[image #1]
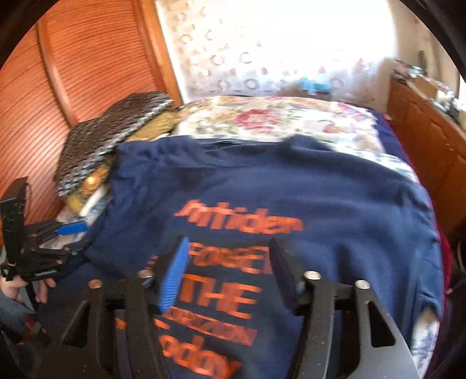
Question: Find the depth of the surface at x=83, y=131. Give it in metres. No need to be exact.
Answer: 0.3 metres

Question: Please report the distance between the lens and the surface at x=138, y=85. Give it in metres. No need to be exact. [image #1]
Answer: 0.9 metres

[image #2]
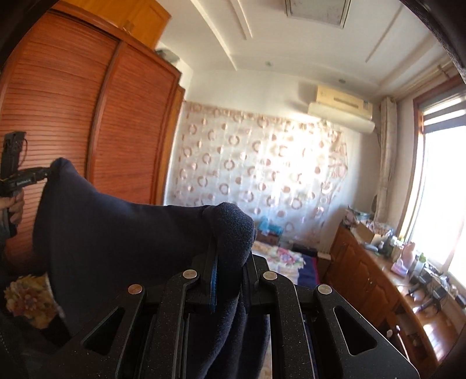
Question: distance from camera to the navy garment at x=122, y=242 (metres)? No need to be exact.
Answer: 0.1 metres

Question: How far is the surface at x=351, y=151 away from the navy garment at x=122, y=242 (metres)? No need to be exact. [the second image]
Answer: 2.4 metres

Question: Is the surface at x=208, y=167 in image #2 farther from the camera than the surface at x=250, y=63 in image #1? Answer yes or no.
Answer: yes

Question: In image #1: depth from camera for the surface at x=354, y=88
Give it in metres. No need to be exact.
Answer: 1.3 metres

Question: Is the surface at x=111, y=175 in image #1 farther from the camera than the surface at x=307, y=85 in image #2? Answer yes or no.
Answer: no

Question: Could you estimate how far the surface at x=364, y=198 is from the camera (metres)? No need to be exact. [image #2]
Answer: 1.8 metres

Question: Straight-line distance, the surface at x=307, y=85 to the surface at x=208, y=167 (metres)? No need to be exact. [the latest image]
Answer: 1.8 metres

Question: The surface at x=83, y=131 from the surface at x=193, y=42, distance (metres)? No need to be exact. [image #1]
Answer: 2.0 metres

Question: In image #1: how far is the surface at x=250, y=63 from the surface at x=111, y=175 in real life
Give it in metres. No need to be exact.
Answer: 1.9 metres

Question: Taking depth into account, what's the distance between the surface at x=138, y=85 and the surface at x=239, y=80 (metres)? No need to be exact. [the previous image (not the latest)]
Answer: 1.2 metres

